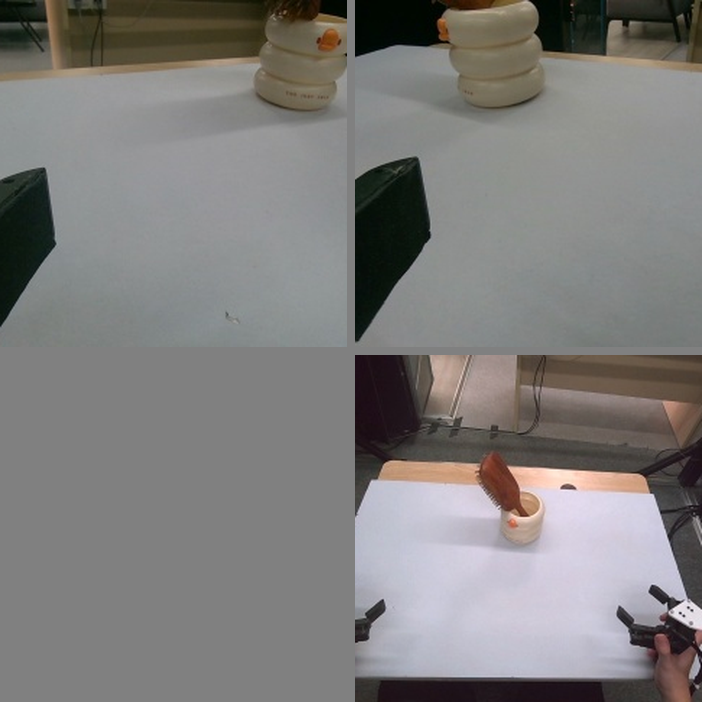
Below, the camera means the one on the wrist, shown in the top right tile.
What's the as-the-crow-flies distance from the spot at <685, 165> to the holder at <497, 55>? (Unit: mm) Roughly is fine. The Euclidean distance from the spot at <685, 165> to the holder at <497, 55> measures 211 millimeters.
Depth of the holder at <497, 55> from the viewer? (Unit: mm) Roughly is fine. The holder at <497, 55> is at a depth of 323 millimeters.
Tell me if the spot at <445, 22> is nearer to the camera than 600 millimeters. Yep.
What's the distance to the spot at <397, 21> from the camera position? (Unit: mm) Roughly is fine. In camera coordinates, the spot at <397, 21> has a depth of 940 millimeters.
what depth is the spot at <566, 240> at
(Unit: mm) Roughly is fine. From the viewpoint of this photo, the spot at <566, 240> is 186 millimeters away.
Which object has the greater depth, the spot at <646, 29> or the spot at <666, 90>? In terms of distance to the camera, between the spot at <646, 29> and the spot at <666, 90> the larger belongs to the spot at <646, 29>.
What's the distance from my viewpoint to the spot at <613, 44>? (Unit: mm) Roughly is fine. In camera coordinates, the spot at <613, 44> has a depth of 3225 millimeters.
